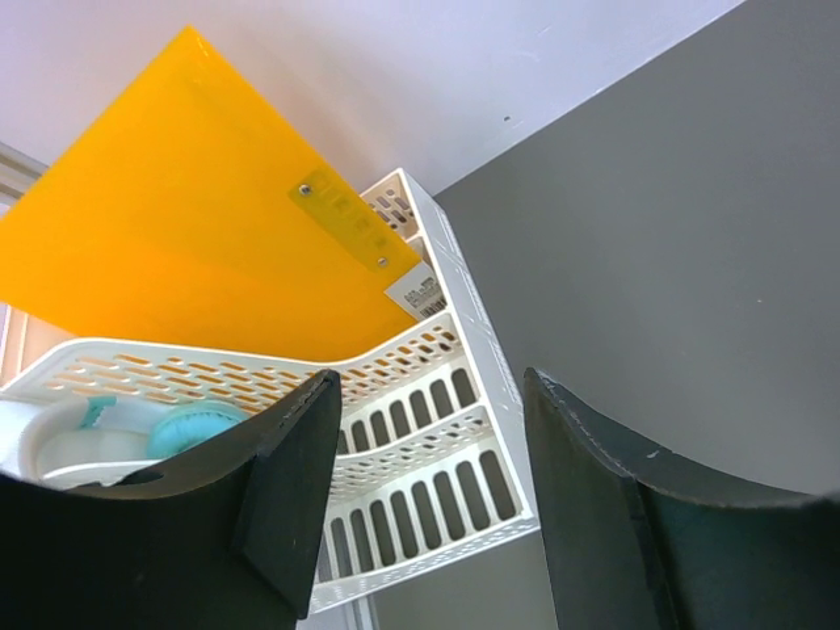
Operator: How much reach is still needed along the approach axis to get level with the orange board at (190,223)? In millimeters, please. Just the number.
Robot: 195
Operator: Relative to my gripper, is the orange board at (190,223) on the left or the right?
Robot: left
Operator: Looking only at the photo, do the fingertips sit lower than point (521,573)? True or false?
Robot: False
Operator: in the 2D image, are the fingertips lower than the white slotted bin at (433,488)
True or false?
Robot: False
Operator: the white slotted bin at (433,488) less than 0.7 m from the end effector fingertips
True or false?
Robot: True
